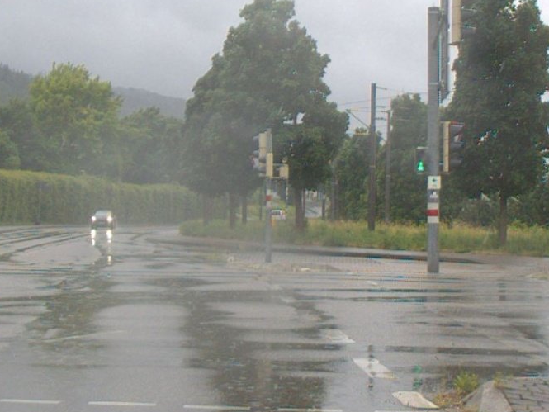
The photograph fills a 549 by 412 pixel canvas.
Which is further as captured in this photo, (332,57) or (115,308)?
(332,57)

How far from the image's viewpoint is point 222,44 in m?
64.7

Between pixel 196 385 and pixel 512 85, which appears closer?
pixel 196 385

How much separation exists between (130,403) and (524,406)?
2.92 metres

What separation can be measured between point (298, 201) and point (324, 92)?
4430 mm

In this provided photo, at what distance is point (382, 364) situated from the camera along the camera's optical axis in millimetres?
12696

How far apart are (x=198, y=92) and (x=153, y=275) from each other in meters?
37.2

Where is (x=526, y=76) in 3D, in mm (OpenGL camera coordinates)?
(8438, 4170, -45498)

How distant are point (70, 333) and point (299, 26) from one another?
39186 mm

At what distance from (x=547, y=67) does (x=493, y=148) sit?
335cm

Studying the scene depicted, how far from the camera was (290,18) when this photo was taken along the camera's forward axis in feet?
181

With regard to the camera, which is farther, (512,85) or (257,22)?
(257,22)

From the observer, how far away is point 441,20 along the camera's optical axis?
33.4 meters

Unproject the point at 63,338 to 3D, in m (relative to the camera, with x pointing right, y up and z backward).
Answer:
(-2.31, -1.39, -14.56)

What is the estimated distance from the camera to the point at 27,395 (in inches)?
401

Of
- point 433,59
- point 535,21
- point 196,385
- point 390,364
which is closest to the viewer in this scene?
point 196,385

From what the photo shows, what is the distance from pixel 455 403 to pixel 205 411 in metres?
2.03

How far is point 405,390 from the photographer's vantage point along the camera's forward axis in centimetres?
1076

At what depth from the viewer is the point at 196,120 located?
63.7 metres

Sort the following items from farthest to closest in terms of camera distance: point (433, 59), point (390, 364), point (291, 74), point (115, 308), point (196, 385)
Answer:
point (291, 74)
point (433, 59)
point (115, 308)
point (390, 364)
point (196, 385)

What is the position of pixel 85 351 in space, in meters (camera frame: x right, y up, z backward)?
(-1.95, -1.42, -13.62)

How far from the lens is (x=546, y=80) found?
46.3 metres

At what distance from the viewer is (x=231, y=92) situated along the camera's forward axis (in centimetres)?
5363
